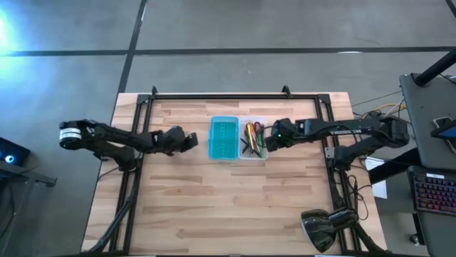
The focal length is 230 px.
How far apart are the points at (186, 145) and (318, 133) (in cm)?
53.7
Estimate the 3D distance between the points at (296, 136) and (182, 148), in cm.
47.5
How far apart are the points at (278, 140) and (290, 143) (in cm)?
6.1
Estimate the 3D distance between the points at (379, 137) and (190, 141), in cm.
67.1
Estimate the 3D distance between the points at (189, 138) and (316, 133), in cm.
50.2
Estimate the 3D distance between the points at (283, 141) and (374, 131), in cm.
33.2
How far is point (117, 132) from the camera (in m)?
0.761
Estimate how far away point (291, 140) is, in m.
0.872
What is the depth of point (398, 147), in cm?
69.0
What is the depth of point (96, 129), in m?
0.713
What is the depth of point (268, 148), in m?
0.921
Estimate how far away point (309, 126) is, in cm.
77.7
